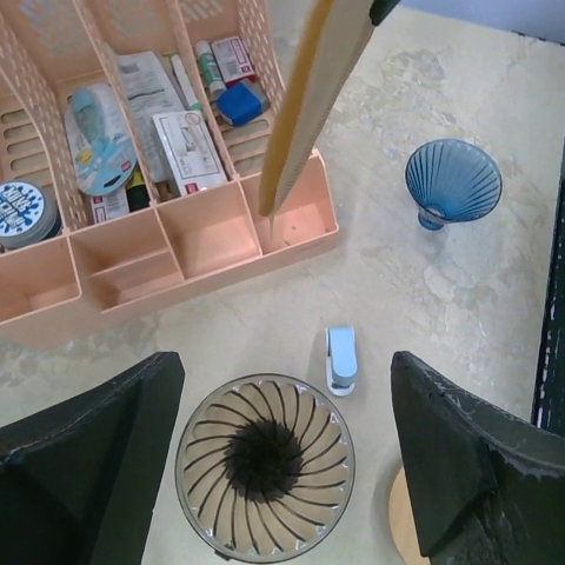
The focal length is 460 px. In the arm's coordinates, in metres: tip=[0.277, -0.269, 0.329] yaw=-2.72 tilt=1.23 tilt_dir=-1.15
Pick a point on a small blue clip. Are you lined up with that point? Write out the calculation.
Small blue clip: at (341, 341)
Where the gripper would land, going straight down: (294, 428)
Offset right in the picture: about 0.043 m
Offset up in the picture: about 0.085 m
Picture right, in the arm's axes = (cos(yaw), sin(yaw)) = (cos(-2.72), sin(-2.72)) = (-0.912, -0.409)
Picture up, in the arm's axes = (-sin(yaw), cos(yaw)) = (0.409, -0.912)
Move = offset right * picture right + offset up * picture up = 0.043 * (-0.912, -0.409) + 0.085 * (0.409, -0.912) = (-0.004, -0.095) m
New position = tip + move = (0.277, -0.269) + (-0.004, -0.095) = (0.273, -0.364) m
Distance to move = sqrt((-0.004)^2 + (-0.095)^2) = 0.095 m
Lined up (within 0.02 m)? 0.095 >= 0.02, so no
